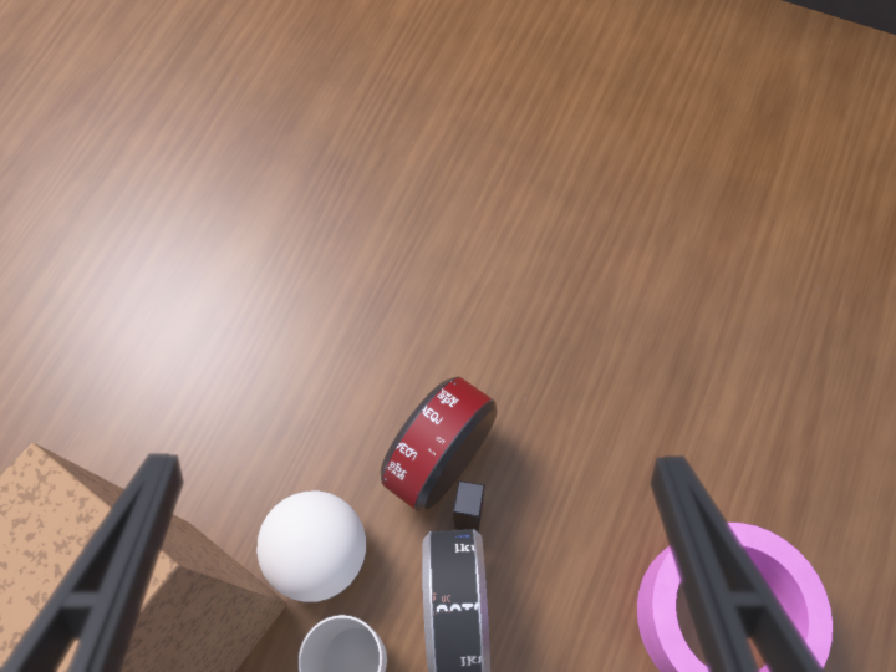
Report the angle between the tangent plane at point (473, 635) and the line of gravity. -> Around 64°.
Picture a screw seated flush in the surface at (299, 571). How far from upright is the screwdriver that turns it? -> Around 35°.
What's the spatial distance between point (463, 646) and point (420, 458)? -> Around 106 millimeters.
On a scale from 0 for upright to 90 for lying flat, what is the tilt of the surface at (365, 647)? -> Around 90°.
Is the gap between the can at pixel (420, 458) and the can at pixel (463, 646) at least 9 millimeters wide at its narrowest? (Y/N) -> Y.
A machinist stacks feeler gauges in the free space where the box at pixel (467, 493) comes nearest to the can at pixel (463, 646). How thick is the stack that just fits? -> Around 5 millimeters.
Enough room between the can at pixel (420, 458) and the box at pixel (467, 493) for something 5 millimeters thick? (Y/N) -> Y.
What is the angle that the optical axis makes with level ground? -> Around 68°.
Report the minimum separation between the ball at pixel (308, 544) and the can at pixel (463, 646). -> Around 37 millimeters.
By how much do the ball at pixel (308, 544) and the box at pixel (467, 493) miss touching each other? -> Around 56 millimeters.
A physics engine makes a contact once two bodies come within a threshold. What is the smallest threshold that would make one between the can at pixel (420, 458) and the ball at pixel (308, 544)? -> Around 24 millimeters.
